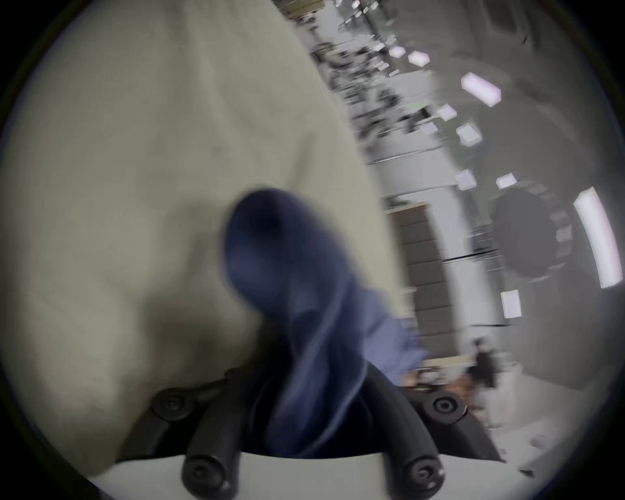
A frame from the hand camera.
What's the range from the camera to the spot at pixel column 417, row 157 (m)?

2.851 m

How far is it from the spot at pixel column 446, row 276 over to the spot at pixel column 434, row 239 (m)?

0.293 m

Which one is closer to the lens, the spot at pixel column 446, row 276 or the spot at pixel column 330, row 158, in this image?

The spot at pixel column 330, row 158

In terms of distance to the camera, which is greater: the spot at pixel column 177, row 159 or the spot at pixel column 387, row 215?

The spot at pixel column 387, row 215

